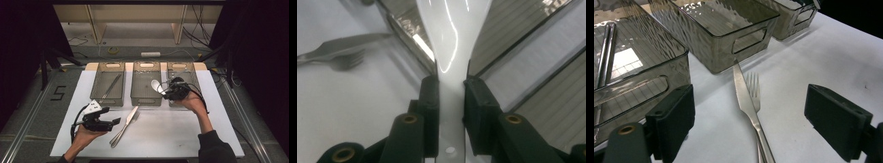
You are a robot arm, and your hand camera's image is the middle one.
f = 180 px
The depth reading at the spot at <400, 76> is 23.4 centimetres.
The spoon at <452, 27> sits 9.0 centimetres from the camera.
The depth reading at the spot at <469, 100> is 8.8 centimetres.
